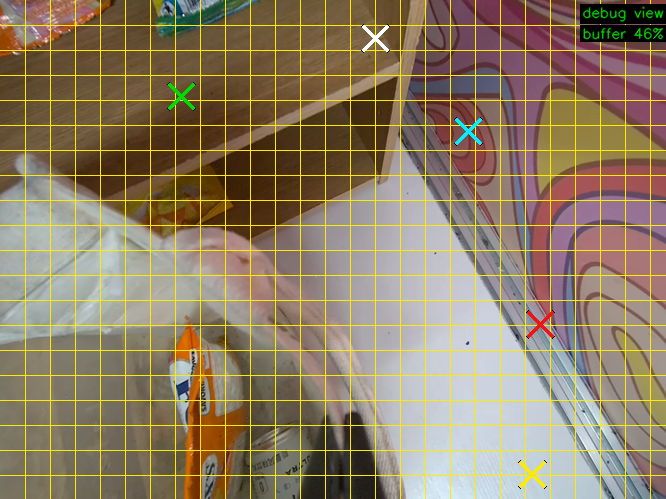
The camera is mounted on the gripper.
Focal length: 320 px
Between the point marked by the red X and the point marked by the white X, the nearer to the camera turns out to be the point marked by the white X.
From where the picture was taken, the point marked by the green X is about two hundred fifteen millimetres away.
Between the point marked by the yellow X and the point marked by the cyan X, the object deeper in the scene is the point marked by the cyan X.
